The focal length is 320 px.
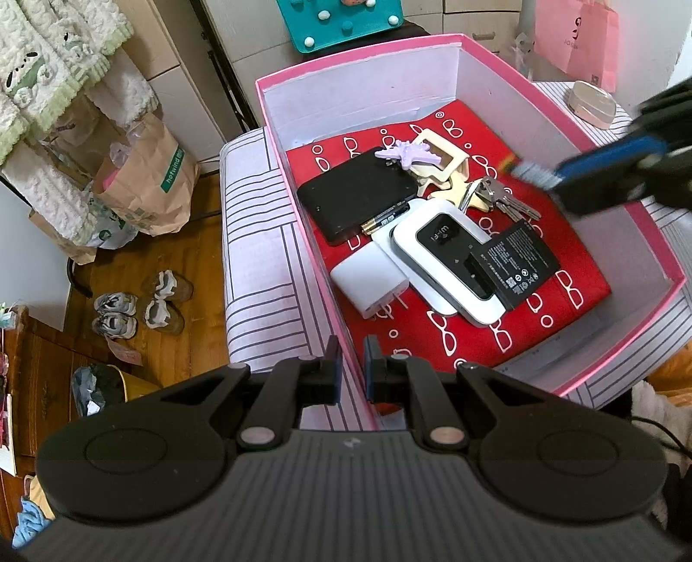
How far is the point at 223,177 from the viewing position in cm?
35.0

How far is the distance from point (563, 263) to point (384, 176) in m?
0.17

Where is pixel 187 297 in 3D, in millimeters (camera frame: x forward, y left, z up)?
(1045, 581, -108)

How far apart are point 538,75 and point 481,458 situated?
1309mm

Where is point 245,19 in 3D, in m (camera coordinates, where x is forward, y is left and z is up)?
(0.675, 0.295, 0.699)

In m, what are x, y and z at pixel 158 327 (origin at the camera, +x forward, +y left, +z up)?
(0.956, 0.660, -0.207)

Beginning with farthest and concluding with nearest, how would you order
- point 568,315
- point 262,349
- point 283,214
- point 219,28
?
point 219,28, point 283,214, point 262,349, point 568,315

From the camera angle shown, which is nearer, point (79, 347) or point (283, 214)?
point (283, 214)

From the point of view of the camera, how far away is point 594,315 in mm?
204

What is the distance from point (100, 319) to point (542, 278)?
1.36 metres

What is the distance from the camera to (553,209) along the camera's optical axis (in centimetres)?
23.1

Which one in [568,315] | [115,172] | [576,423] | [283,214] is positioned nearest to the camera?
[576,423]

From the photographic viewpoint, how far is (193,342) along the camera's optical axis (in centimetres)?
97.3

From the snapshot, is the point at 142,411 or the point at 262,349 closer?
the point at 142,411

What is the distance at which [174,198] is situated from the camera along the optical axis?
3.008 ft

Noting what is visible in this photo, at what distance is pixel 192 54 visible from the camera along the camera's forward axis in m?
0.84

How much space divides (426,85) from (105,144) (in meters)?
1.10

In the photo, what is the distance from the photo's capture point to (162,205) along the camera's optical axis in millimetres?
877

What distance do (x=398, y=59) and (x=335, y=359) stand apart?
0.27 meters

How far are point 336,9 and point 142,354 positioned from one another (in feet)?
4.08

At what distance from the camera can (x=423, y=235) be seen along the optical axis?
0.744 ft

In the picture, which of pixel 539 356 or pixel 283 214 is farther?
pixel 283 214

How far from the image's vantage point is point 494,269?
205 millimetres
